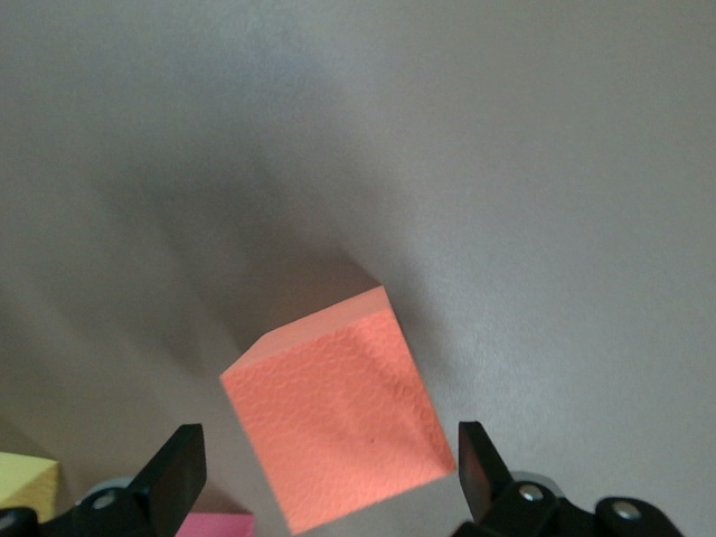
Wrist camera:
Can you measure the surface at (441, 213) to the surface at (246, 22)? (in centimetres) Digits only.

11.9

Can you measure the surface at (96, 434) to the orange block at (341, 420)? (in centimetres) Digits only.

14.2

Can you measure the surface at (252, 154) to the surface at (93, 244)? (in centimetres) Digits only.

8.3

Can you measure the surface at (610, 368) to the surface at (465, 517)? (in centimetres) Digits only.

9.8

